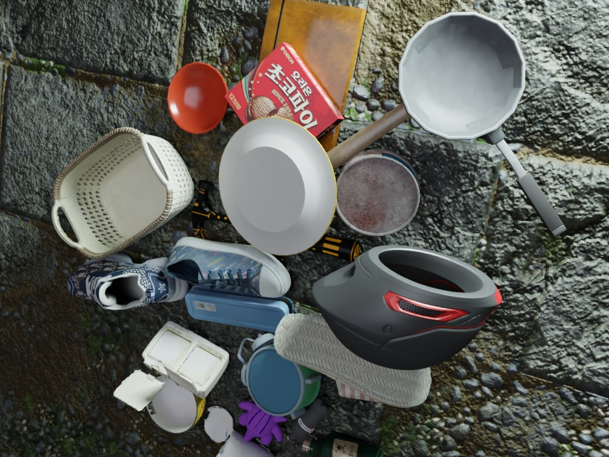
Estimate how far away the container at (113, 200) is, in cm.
105.5
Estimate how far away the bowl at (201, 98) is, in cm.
102.8
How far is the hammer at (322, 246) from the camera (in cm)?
101.5
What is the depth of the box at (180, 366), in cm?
104.2
